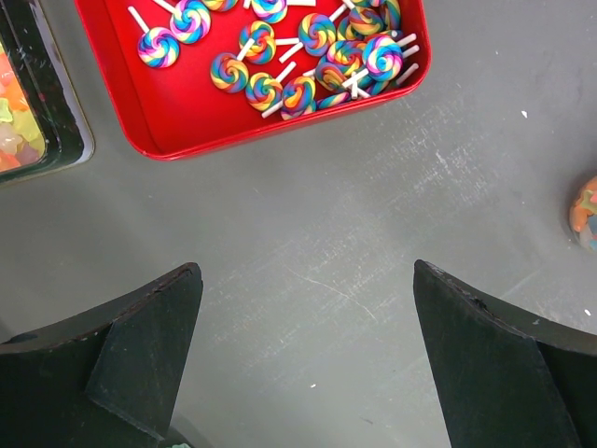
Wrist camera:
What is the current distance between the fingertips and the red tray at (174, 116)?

0.168 meters.

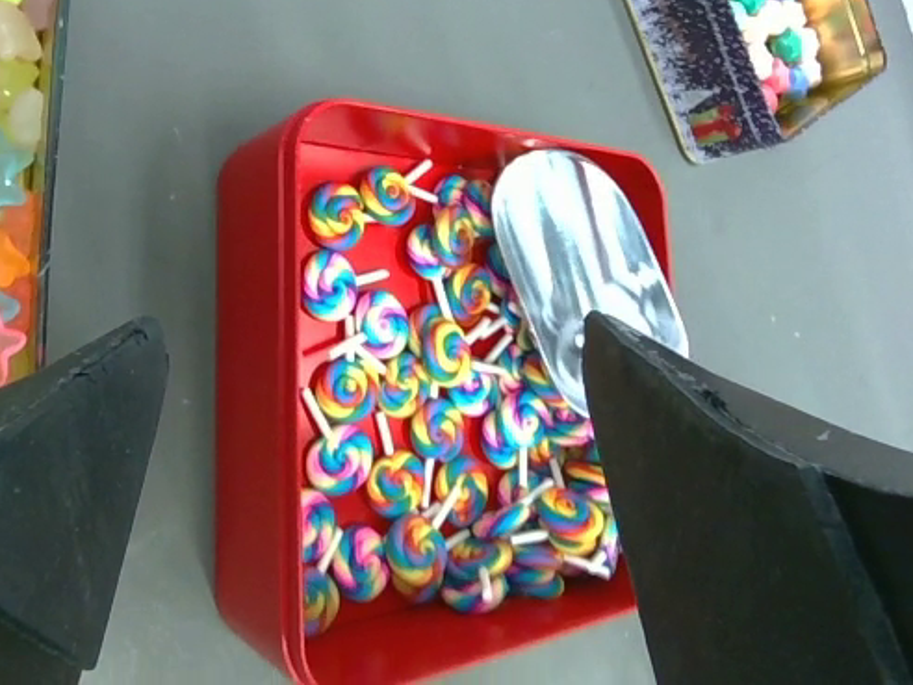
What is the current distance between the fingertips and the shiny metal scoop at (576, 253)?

0.174 meters.

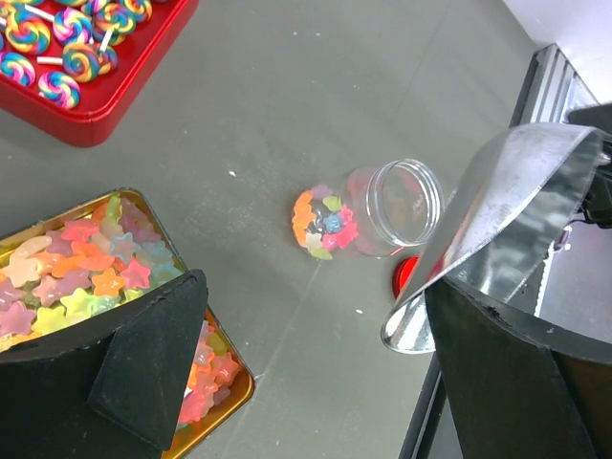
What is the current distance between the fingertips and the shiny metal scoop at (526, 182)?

0.082 meters.

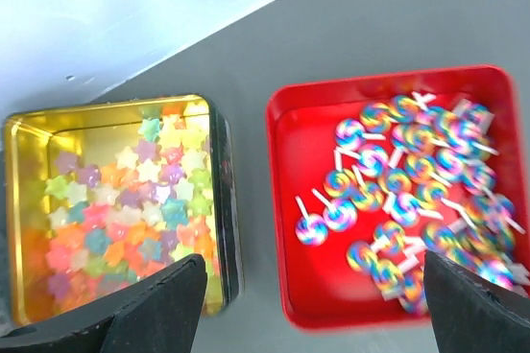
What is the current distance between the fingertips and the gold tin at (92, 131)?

0.290 meters.

